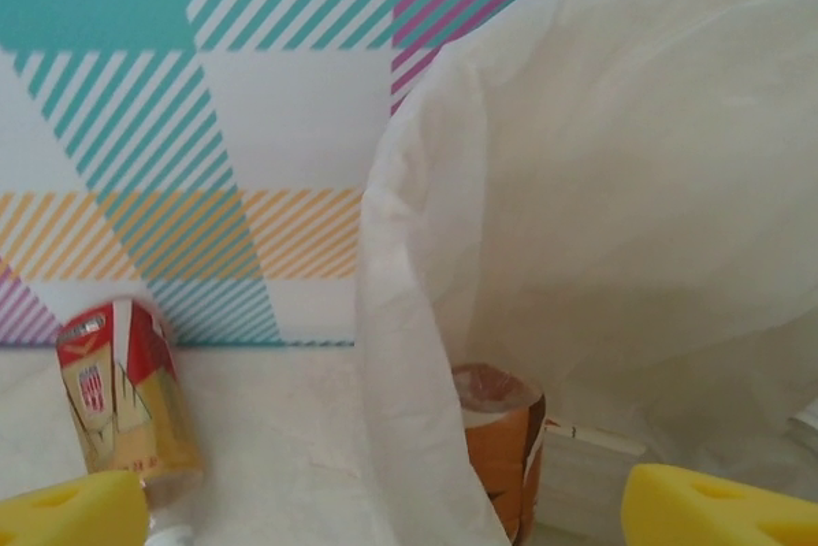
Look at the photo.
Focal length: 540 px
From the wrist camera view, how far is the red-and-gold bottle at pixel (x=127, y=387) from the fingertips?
Approximately 308 millimeters

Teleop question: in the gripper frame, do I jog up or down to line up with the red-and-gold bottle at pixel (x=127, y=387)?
Down

